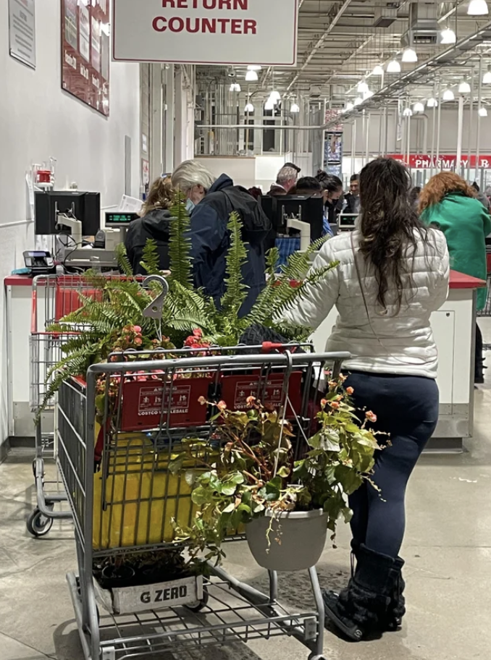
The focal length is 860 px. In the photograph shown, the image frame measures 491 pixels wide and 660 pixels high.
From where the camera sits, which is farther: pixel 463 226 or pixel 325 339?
pixel 463 226

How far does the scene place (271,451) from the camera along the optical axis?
7.13ft

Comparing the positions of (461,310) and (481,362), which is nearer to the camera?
(461,310)

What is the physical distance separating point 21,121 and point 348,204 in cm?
836

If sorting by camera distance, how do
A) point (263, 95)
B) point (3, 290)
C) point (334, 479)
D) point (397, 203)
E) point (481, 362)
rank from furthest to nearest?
point (263, 95), point (481, 362), point (3, 290), point (397, 203), point (334, 479)

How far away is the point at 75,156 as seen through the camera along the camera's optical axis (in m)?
6.80

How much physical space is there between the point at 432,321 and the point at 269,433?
2.91m

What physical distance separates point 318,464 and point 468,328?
296 cm

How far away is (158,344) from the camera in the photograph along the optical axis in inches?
90.4

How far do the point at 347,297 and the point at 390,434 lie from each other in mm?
472

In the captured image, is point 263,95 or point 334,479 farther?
point 263,95

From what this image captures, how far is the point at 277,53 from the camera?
5109 mm

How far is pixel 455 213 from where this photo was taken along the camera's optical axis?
5.88 meters

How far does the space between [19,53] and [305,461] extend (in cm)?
365

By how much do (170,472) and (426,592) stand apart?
4.85ft

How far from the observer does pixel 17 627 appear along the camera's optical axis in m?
2.90

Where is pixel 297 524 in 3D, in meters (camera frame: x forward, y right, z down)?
(2.13, 0.13, 0.48)

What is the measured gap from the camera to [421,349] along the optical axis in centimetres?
282

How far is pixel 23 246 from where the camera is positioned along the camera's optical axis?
5.22 meters

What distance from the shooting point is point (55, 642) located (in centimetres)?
280

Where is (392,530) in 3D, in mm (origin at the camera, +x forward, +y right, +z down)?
(2795, 481, 654)

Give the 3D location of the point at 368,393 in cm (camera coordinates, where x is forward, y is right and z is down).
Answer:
(277, 40, 20)

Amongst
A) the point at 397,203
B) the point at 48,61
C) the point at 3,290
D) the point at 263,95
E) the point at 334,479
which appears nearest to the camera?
the point at 334,479
